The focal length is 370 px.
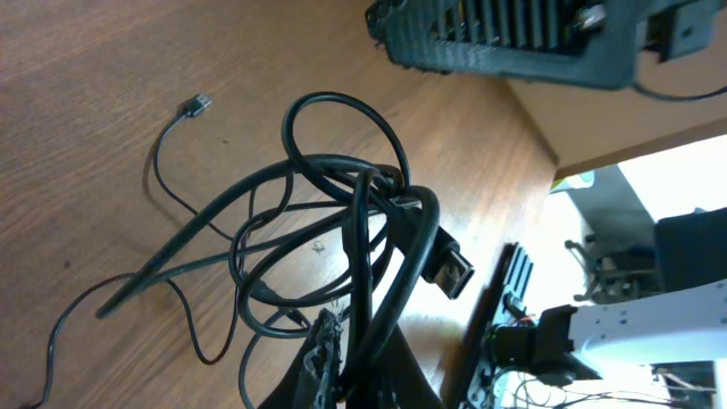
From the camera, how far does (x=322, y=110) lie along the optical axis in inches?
19.84

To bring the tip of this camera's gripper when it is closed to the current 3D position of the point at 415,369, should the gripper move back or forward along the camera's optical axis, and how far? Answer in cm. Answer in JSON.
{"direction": "back", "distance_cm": 2.8}

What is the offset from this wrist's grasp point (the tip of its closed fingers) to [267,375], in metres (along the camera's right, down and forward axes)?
(-0.098, 0.141, 0.280)

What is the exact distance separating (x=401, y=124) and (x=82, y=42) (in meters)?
0.411

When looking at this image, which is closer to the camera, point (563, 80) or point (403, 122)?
point (563, 80)

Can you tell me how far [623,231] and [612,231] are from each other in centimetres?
6.4

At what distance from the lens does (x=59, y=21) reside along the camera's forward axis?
1.141 feet

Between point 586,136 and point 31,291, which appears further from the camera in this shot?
point 586,136

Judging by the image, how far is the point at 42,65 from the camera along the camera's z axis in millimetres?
331

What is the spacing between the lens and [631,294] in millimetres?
2532

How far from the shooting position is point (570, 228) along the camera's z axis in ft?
8.561

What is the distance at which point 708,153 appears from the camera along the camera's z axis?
2.199 m

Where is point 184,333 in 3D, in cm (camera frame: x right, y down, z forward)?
(-16.8, 12.0, 34.2)

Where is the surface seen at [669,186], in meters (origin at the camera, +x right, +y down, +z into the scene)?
(1.989, -0.119, 2.378)

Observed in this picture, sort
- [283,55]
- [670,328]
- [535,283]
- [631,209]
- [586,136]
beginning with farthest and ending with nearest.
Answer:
[631,209], [586,136], [535,283], [283,55], [670,328]

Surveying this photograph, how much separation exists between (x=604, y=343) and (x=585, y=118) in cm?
58.4

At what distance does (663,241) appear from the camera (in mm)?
2122

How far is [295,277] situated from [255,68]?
263 mm

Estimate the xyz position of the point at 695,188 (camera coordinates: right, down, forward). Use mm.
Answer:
(2072, -107, 2282)

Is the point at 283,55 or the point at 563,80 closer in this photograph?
the point at 563,80

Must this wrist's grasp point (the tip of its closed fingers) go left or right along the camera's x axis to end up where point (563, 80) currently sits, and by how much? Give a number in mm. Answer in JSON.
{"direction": "right", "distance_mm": 66}

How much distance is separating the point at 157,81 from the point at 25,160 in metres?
0.139

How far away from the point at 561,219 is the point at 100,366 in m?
2.776

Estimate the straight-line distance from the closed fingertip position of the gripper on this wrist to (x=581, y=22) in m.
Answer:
0.113

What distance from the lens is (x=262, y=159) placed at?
1.425ft

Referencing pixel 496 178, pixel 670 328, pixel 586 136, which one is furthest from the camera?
pixel 586 136

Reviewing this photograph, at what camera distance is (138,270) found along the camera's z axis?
0.332m
